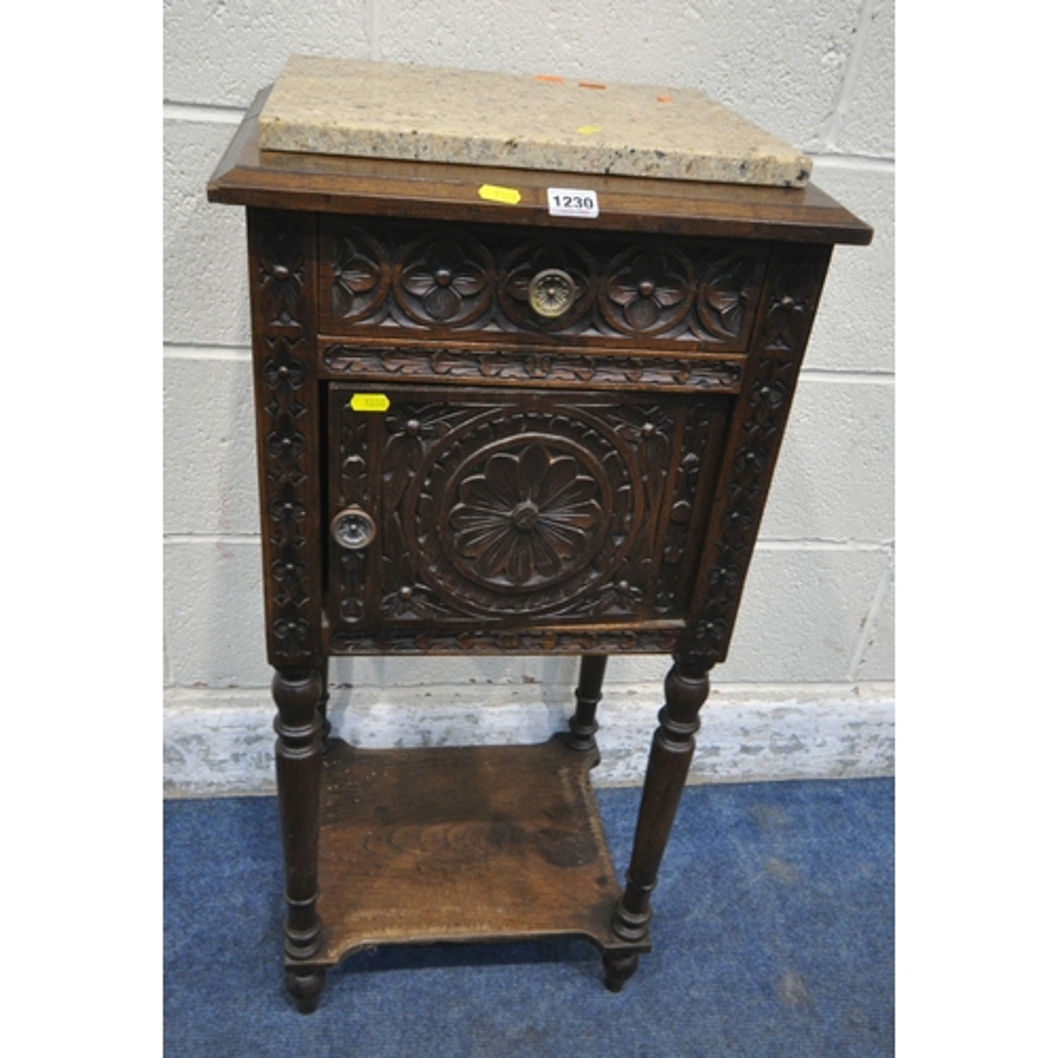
Where along the depth axis is the speckled stone slab, counting from the camera (millimeters)? A rough figure will do. 996 millimeters
what is distance of the point at (x=386, y=24) to the camera
(in millimeters) A rough figure will do. 1198 millimeters
Determine whether the carved drawer front at (x=538, y=284) is located at a distance greater than 2300 millimeters from the camera. Yes or no? no
How far is the carved rosette medallion at (x=521, y=515) from me, looking through this camera (millimeters)? A rough figure will do. 1062 millimeters
How far does the point at (x=870, y=155) lie from the point of view of this shot (millimeters)? A rough figure will do. 1292 millimeters
What's the camera's distance to the carved door panel at (x=515, y=506) (millimeters)? A rough figure will do. 1063 millimeters
